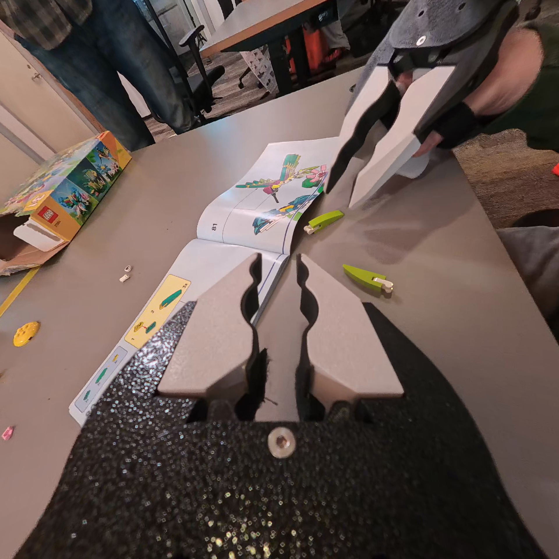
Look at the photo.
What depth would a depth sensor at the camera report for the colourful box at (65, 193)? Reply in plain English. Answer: Depth: 393 mm.
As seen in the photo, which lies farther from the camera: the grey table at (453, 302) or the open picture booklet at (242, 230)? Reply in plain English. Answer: Farther: the open picture booklet
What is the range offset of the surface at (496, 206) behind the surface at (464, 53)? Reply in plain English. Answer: The gap is 777 mm.
